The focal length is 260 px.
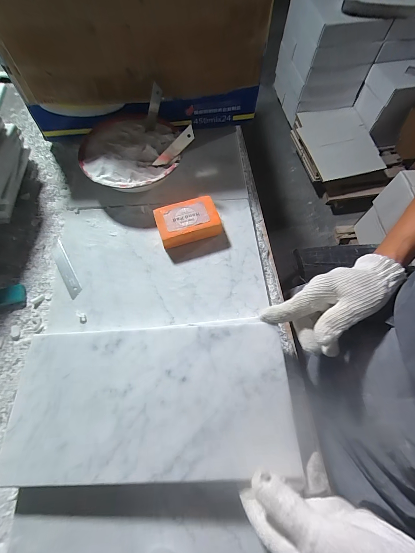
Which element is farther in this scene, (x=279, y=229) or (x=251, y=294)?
(x=279, y=229)

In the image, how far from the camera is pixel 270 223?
140.1 centimetres

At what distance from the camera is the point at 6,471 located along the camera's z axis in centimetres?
26.0

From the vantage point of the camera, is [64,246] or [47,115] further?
[47,115]

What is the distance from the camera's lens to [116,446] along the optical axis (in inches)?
10.35

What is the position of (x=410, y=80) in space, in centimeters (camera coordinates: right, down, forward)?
(101.7, -98.2, 129.1)

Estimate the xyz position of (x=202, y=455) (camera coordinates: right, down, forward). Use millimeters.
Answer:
(-5, 176, 254)

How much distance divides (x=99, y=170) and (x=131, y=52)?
17.8 cm

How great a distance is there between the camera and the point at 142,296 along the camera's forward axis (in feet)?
1.19

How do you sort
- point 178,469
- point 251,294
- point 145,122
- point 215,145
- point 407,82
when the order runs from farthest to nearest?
point 407,82 > point 215,145 > point 145,122 > point 251,294 > point 178,469

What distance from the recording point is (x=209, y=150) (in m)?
0.49

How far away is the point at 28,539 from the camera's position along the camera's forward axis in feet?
0.84

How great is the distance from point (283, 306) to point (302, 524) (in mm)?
188

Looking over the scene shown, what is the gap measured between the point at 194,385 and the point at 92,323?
0.542ft

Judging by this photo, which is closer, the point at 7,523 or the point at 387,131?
the point at 7,523

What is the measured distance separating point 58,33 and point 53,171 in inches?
8.11

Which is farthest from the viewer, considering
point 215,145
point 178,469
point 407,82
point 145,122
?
point 407,82

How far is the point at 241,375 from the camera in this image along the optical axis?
0.29 metres

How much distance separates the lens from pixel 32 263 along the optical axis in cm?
40.2

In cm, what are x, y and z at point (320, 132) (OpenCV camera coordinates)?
(61.6, -78.3, 140.2)

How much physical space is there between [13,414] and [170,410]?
17.4cm

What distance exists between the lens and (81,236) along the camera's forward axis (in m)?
0.40

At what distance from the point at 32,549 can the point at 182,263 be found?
34.5 centimetres
